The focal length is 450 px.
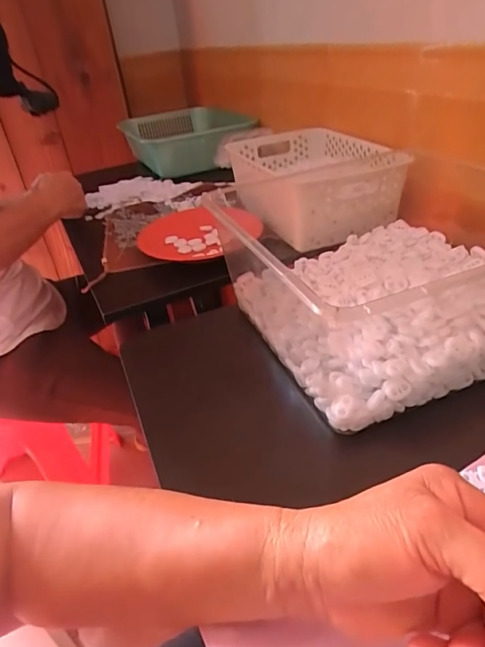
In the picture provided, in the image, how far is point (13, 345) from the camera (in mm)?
803

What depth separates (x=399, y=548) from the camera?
197mm

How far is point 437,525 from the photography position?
19.6 cm

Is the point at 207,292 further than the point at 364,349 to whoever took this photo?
Yes

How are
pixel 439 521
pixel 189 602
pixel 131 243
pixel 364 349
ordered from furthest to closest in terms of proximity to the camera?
1. pixel 131 243
2. pixel 364 349
3. pixel 189 602
4. pixel 439 521

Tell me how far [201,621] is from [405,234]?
0.483 metres

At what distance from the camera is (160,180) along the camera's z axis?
997 mm

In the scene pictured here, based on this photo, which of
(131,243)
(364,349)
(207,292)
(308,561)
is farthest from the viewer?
(131,243)

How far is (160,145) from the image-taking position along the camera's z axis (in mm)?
1004

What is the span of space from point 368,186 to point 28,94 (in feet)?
1.852

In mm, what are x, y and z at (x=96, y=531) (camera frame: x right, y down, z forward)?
(-91, 129, 278)

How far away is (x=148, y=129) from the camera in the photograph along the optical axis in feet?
4.180

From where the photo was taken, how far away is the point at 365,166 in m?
0.595

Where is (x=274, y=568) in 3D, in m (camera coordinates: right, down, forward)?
(0.017, 0.126, 0.229)

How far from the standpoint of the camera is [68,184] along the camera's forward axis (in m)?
0.759

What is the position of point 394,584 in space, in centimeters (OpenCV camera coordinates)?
(6.8, 11.7, 20.0)

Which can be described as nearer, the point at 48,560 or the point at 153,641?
the point at 48,560

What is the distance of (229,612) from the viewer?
0.250m

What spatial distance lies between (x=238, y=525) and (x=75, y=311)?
83.5cm

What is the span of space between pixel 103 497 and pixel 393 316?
11.37 inches

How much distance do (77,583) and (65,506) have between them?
1.99 inches

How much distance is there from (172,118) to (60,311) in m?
0.625

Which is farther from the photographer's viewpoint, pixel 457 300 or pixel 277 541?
pixel 457 300
